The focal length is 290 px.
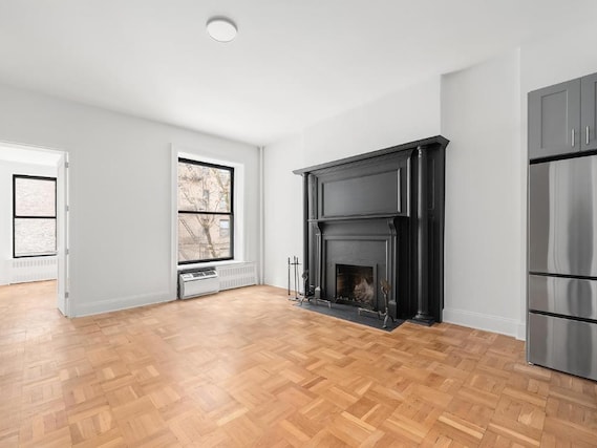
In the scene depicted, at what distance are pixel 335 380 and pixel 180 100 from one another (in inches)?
149

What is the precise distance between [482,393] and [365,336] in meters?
1.21

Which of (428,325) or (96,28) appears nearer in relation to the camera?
(96,28)

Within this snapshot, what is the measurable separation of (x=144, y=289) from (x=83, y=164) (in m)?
1.98

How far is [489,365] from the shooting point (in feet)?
8.22

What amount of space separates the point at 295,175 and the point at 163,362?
3.78 meters

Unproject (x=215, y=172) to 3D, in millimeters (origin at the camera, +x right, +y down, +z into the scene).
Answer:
(-1660, -1021, 5772)

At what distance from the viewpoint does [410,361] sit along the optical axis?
257 cm

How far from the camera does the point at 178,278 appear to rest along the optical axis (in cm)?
484

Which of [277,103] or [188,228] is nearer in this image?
[277,103]

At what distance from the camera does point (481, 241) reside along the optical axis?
3344mm

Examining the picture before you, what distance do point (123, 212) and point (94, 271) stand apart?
90 centimetres

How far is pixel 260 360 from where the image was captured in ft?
8.42

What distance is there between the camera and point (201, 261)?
5.50 meters

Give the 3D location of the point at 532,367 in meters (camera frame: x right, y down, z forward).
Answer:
(1.89, 1.17, 2.48)

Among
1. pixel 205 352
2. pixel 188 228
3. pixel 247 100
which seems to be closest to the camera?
pixel 205 352

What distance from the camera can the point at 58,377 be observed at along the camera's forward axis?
2227mm

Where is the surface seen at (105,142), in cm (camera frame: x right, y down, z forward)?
(-277, -117, 409)

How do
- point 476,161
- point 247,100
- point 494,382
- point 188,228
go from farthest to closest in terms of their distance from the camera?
point 188,228 > point 247,100 > point 476,161 > point 494,382

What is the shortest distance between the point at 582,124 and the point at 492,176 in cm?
98

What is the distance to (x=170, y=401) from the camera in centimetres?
193

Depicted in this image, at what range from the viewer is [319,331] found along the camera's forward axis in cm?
332

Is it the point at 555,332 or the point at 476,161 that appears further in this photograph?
the point at 476,161
